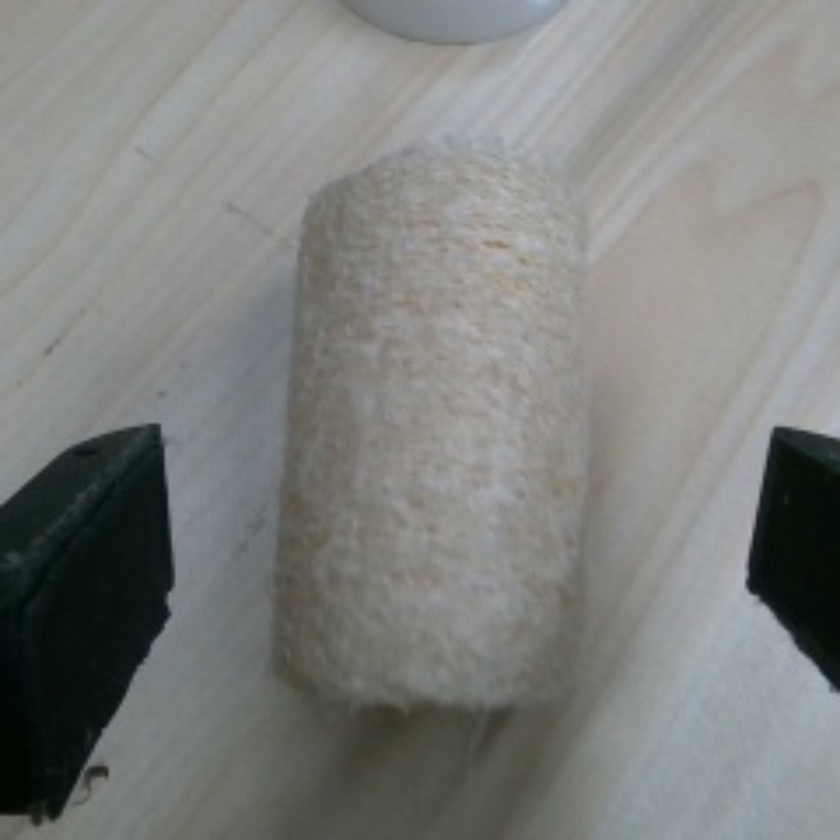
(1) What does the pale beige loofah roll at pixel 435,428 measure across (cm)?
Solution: approx. 4.5 centimeters
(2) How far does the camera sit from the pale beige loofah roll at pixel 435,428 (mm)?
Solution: approx. 101 millimeters
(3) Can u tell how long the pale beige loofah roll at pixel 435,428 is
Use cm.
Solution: approx. 7.9 centimeters
